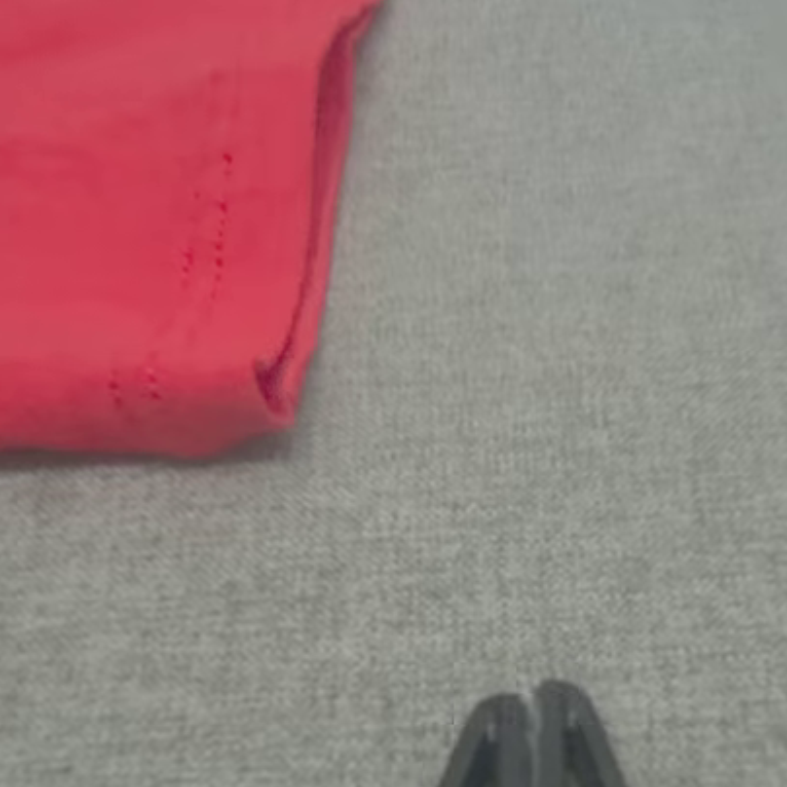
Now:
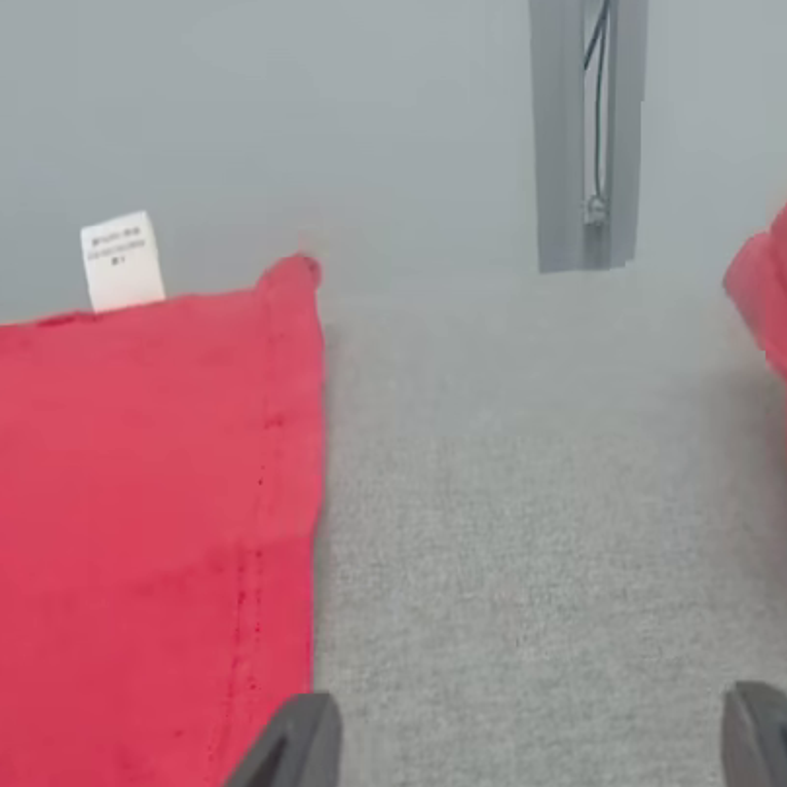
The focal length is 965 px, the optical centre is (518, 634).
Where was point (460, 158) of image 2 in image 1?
out of view
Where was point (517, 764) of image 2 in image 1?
out of view
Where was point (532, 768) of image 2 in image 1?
out of view
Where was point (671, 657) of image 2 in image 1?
out of view
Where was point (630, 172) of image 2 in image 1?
out of view
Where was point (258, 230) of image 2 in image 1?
out of view
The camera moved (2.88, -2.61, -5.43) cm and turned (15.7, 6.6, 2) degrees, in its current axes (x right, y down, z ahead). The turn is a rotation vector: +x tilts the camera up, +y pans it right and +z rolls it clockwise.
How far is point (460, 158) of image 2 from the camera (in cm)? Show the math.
In image 1: out of view, so can't triangulate
Depth by eye ≈ 59.9 cm
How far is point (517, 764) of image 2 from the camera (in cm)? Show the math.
In image 1: out of view, so can't triangulate
Depth by eye ≈ 18.5 cm
